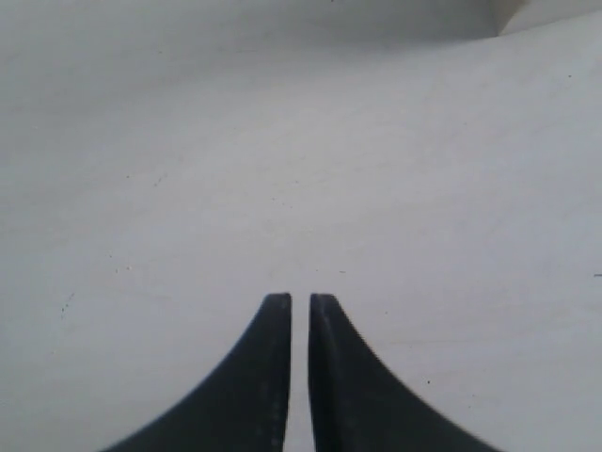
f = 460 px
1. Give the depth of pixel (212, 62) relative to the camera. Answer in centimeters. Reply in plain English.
I'd say 33.4 cm.
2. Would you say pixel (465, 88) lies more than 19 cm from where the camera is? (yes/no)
Yes.
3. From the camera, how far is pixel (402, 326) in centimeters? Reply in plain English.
Somewhere near 31.5 cm.
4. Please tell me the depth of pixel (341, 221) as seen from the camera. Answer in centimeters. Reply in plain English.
It's 32.0 cm away.
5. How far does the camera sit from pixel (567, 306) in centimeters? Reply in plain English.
Pixel (567, 306) sits about 29.7 cm away.
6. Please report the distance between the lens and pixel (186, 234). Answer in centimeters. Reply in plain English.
I'd estimate 34.1 cm.
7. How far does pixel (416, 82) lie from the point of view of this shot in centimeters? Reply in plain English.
Estimated at 31.0 cm.
